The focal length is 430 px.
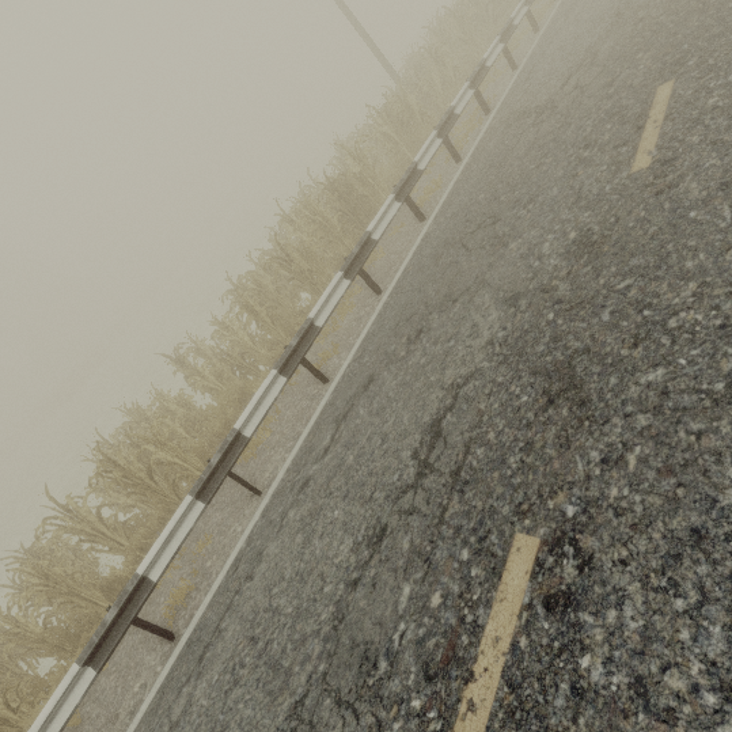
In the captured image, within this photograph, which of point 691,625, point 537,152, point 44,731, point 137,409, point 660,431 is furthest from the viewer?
point 137,409

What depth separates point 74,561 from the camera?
8.07m

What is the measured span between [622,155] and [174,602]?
25.5 feet

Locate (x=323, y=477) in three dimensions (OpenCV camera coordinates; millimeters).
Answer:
(-503, 1297, 4994)

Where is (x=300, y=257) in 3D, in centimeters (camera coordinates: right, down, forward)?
(-136, -221, 884)

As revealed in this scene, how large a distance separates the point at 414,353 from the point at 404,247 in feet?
12.6

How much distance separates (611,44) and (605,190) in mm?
4554

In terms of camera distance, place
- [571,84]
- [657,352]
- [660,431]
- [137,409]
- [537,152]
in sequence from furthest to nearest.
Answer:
[137,409] > [571,84] > [537,152] > [657,352] > [660,431]

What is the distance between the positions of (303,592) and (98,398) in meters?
34.6

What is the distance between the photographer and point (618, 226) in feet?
14.5

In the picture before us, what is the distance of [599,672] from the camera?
7.40 ft

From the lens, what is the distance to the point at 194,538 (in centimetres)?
654

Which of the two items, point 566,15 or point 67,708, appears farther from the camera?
point 566,15

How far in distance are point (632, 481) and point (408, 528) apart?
5.53ft

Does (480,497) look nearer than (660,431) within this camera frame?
No

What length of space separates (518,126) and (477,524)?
7.57 meters

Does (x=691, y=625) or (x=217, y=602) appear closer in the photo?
(x=691, y=625)

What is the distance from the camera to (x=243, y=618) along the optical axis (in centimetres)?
431

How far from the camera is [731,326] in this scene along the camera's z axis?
3039mm

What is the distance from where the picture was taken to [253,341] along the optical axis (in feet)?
31.5

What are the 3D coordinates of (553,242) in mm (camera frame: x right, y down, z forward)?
(2049, -1358, 4968)
